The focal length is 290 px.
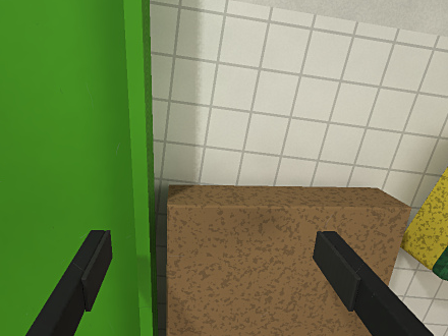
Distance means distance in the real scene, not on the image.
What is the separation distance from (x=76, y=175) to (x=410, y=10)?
0.165m

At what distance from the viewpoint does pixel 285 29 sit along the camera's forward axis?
12.7 centimetres

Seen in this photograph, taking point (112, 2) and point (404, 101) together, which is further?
point (404, 101)

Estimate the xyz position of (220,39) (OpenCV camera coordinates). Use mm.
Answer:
(-2, -55, 124)

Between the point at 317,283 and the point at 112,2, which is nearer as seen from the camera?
the point at 112,2

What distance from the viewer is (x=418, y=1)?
5.24 inches

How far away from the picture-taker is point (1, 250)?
13.5 cm

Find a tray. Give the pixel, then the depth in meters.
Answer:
(7, 165), 0.123 meters

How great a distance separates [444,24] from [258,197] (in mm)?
110

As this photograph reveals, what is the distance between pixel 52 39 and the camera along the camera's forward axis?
0.111m

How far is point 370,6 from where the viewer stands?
0.130 m

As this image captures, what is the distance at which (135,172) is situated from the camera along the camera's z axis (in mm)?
107

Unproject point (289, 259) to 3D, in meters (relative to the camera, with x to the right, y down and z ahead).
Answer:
(0.029, 0.041, 0.134)

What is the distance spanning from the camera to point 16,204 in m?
0.129

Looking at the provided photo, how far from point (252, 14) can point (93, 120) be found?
82 millimetres

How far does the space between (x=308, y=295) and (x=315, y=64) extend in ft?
0.353

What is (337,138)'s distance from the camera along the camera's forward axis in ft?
0.481

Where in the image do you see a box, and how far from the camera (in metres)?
(269, 267), 0.134 metres
